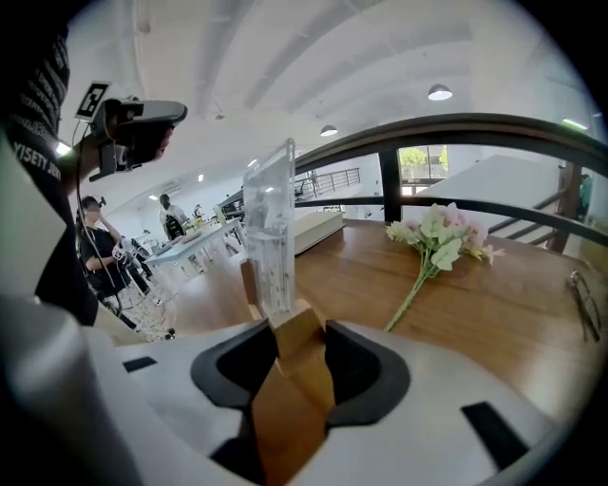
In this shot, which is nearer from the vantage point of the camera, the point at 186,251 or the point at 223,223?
the point at 186,251

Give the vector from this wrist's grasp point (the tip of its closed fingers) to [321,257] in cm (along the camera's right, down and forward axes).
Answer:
(4.7, -3.1, 22.0)

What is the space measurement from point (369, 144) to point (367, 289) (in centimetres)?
43.9

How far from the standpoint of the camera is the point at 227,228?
4.269 ft

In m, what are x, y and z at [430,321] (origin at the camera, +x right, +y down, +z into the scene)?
(0.147, 0.085, 0.123)

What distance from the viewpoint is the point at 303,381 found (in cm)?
11.6

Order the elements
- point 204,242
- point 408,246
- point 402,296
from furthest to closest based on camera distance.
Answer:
point 204,242 → point 408,246 → point 402,296

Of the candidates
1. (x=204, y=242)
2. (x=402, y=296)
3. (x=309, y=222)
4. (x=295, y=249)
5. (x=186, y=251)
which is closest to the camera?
(x=402, y=296)

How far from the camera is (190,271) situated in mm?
933

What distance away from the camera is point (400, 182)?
0.379 m

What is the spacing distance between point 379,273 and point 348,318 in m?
0.101

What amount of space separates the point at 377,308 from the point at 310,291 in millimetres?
110

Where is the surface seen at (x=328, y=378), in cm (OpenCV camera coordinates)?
(2.4, 13.0, 11.3)

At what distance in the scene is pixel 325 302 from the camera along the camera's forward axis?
0.208 meters

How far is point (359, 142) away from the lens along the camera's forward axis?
0.388 meters

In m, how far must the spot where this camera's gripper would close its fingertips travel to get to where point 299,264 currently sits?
0.221

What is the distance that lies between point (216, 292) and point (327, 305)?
10.68 inches

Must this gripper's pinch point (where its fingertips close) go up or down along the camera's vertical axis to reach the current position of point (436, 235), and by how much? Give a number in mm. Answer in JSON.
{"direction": "up", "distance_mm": 74}

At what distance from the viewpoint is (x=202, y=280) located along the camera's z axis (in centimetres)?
38.9

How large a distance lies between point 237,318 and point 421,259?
13.35 inches

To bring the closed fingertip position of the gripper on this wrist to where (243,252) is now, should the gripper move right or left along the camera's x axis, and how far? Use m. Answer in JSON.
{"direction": "left", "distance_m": 0.213}

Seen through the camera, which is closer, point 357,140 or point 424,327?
point 424,327

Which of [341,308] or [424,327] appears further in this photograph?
[341,308]

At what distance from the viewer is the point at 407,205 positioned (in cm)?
39.2

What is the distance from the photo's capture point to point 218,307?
10.20 inches

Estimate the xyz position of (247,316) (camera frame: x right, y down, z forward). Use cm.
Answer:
(-9.6, 11.6, 22.1)

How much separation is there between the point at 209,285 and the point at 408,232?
0.502m
